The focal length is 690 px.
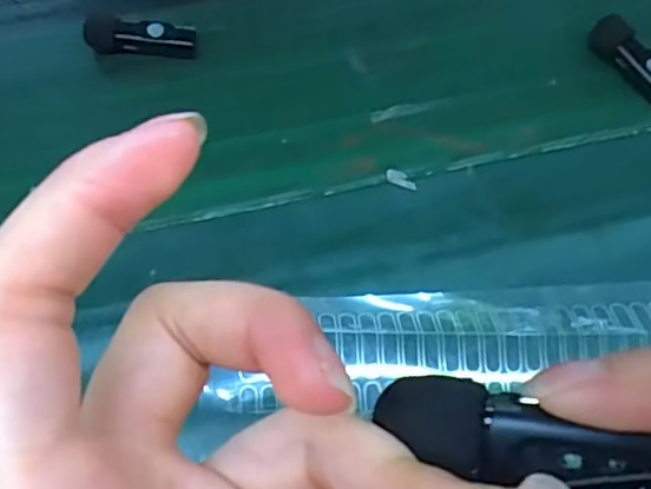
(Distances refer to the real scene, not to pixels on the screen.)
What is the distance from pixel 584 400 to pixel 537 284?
0.237 metres

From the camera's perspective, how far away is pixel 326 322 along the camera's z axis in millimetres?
311

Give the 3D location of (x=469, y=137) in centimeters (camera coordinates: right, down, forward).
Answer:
(7.8, -5.8, 38.1)

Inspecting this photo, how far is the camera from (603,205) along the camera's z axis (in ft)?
1.189

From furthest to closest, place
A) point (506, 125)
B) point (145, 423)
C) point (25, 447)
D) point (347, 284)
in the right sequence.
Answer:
point (506, 125), point (347, 284), point (145, 423), point (25, 447)

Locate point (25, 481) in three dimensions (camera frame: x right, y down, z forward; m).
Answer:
(-0.037, 0.029, 0.082)

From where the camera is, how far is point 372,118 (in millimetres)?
389

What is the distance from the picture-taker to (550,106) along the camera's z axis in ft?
1.285

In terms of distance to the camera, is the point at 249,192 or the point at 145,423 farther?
the point at 249,192

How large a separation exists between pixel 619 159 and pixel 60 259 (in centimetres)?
34.8

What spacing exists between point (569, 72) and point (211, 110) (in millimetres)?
204

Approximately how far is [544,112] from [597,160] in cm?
3.9

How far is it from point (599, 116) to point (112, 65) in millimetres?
279

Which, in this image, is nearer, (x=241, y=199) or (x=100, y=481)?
(x=100, y=481)

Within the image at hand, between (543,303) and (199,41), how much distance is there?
0.809 feet

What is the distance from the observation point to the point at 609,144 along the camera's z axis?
15.13 inches

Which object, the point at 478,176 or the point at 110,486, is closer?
the point at 110,486

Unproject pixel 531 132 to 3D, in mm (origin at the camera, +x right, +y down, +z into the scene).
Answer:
(112, -61, 384)

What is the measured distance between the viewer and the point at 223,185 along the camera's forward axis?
1.189 feet

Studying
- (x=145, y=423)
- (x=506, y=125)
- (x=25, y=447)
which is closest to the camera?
(x=25, y=447)

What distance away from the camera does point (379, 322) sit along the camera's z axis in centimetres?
31.1

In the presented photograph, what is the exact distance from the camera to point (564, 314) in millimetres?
319

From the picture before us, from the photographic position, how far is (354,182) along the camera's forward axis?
367mm
